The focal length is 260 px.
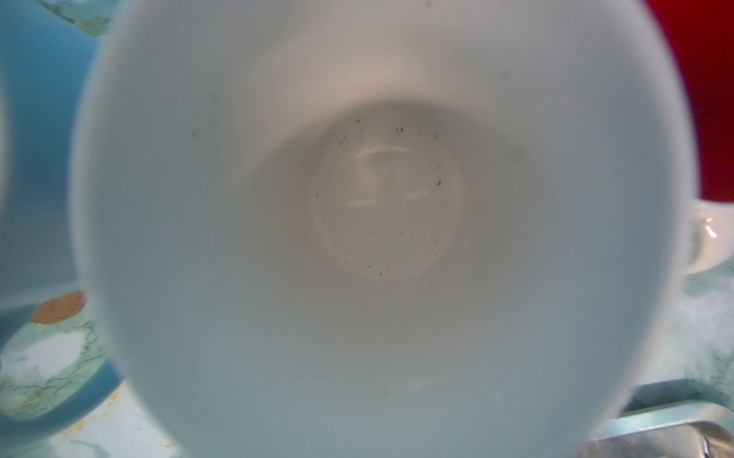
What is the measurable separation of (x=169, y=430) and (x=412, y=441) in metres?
0.047

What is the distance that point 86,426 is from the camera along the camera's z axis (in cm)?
16.5

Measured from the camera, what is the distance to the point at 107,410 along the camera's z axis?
16.5 centimetres

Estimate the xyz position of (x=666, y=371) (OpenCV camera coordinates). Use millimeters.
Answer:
(186, 99, 169)

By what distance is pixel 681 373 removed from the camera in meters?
0.169

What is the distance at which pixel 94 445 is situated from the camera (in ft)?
0.544

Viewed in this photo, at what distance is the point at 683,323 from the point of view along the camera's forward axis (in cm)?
16.8

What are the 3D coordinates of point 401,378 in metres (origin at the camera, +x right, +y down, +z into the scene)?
(0.005, 0.045, 0.074)

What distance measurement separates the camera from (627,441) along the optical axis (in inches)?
6.66

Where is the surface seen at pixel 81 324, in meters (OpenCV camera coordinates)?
(-0.192, 0.067, 0.163)

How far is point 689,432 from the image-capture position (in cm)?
16.9

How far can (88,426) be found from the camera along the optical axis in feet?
0.543

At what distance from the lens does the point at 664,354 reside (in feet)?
0.554
